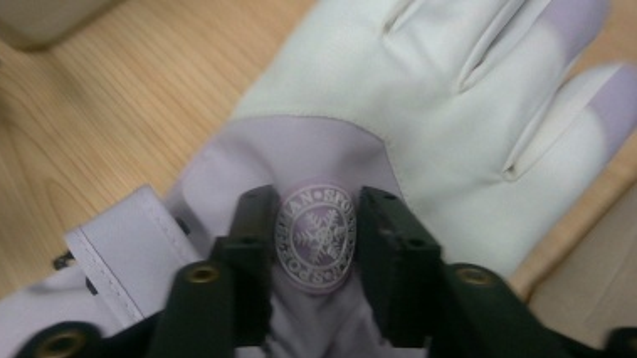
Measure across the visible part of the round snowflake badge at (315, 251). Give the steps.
True size ≈ 2.8 cm
Edges: (315, 185), (315, 291)
Apparent size = 291 − 185 = 106 px
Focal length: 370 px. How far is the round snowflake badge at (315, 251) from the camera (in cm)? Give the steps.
Depth = focal length × true size ÷ apparent size = 370 × 2.8 ÷ 106 = 9.8 cm
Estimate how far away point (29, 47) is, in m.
0.218
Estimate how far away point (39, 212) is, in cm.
18.5
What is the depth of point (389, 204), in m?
0.089
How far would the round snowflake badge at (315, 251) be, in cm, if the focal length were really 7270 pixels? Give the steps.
Depth = focal length × true size ÷ apparent size = 7270 × 2.8 ÷ 106 = 192.0 cm
